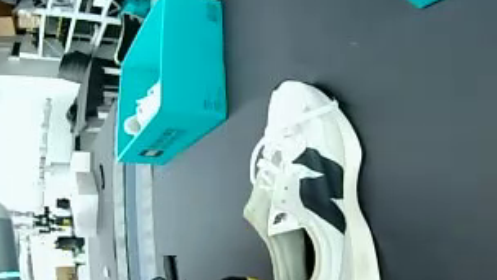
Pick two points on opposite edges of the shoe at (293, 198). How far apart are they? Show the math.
Physical span ≈ 12.4 cm
Endpoints: (247, 205), (356, 189)
Span in the image = √((356 − 247)² + (205 − 189)²) = 110 px
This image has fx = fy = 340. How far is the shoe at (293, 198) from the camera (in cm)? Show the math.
Distance from the camera = focal length × physical span / span in the image = 340 × 12.4 / 110 = 38.3 cm
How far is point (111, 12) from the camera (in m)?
3.587
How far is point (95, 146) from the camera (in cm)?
211.3
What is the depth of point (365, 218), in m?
0.388
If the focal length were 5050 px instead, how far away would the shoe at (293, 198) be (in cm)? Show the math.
Distance from the camera = focal length × physical span / span in the image = 5050 × 12.4 / 110 = 569.3 cm
